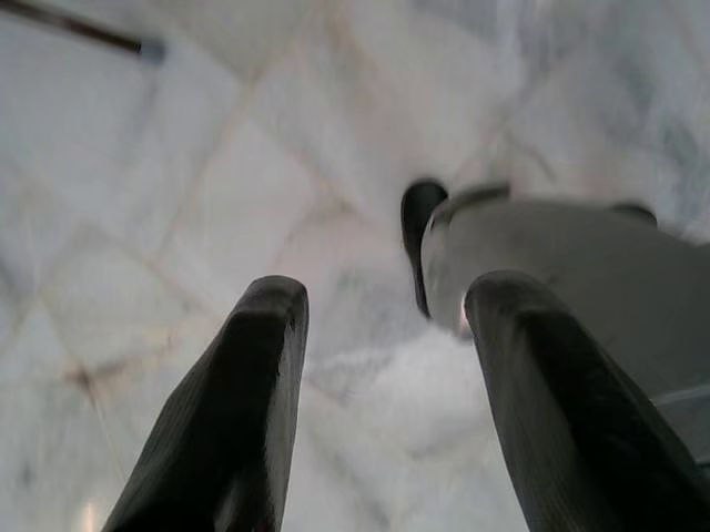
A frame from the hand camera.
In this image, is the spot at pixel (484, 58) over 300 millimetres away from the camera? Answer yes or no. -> Yes.
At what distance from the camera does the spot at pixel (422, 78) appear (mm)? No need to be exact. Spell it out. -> Five hundred seventy-four millimetres.
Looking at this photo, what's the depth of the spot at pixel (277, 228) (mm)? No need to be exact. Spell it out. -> Six hundred twenty millimetres.
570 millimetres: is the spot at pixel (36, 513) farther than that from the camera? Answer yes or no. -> Yes.
